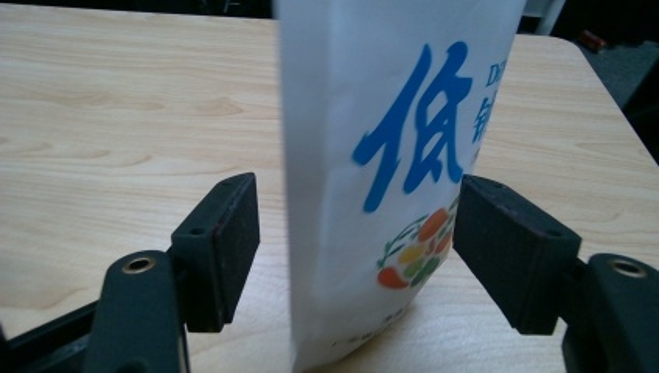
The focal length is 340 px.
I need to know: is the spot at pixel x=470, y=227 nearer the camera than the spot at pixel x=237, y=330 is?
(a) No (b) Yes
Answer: (b) Yes
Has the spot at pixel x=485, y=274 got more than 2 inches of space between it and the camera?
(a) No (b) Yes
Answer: (b) Yes
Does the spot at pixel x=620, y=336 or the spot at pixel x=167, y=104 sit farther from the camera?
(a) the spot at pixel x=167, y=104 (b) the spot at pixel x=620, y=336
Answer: (a) the spot at pixel x=167, y=104
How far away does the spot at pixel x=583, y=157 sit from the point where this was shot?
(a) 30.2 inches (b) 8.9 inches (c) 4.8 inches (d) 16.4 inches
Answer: (b) 8.9 inches
